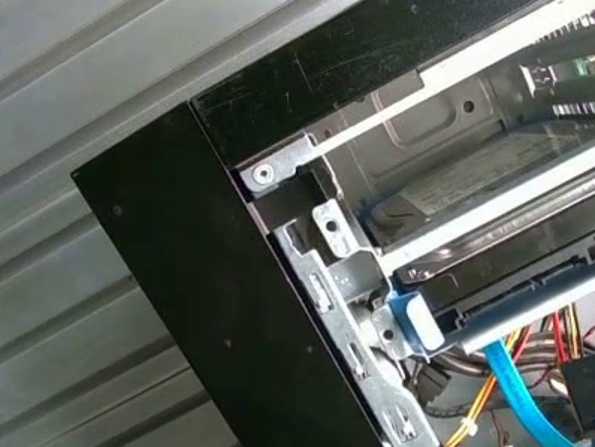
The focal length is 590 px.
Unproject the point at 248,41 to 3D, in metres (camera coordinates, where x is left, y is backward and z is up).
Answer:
(0.024, -0.309, 0.092)

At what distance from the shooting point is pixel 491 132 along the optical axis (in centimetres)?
31.4

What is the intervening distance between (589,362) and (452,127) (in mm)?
210

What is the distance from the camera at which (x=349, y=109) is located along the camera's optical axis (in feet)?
0.49

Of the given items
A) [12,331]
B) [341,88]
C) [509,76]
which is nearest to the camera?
[341,88]

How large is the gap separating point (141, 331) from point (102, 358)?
0.03 meters

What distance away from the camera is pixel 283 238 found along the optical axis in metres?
0.15

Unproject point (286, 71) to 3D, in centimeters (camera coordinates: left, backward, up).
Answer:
(0.2, -14.2, 3.5)

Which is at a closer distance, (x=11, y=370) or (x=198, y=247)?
(x=198, y=247)

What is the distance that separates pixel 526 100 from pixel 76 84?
0.762 ft

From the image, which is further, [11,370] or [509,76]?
[11,370]

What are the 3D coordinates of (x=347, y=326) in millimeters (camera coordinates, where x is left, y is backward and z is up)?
(-14, -158, -28)

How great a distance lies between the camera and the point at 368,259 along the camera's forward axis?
17.0 cm

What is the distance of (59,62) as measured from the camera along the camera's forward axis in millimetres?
313

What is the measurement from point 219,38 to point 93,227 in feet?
0.40

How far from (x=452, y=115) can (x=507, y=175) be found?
11.0 cm

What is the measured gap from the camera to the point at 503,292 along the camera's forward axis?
0.17m

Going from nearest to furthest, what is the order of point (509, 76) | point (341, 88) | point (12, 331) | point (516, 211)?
point (341, 88)
point (516, 211)
point (509, 76)
point (12, 331)

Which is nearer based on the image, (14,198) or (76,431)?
(14,198)

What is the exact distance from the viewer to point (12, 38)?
311 millimetres

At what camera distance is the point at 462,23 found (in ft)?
0.46

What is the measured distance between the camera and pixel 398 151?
0.32 m

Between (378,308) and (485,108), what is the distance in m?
0.18
